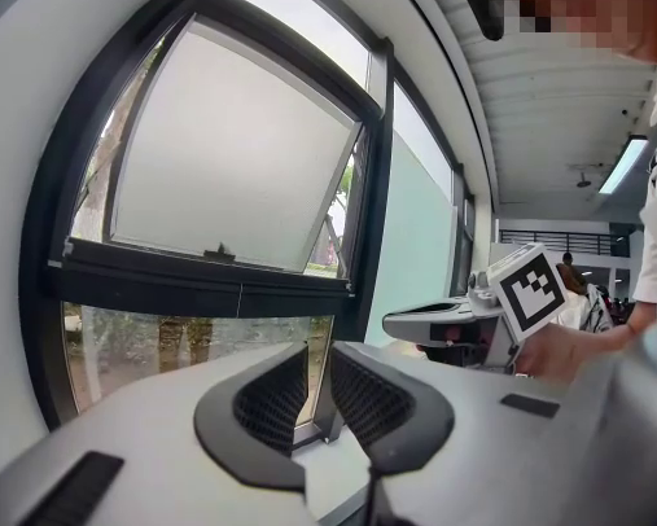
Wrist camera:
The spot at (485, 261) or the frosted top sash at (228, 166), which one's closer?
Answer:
frosted top sash at (228, 166)
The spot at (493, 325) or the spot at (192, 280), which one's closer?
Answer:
spot at (493, 325)
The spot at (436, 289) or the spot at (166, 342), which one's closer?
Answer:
spot at (166, 342)
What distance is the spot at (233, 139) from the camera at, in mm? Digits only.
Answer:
549
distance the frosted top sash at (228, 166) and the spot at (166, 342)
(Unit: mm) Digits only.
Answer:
634
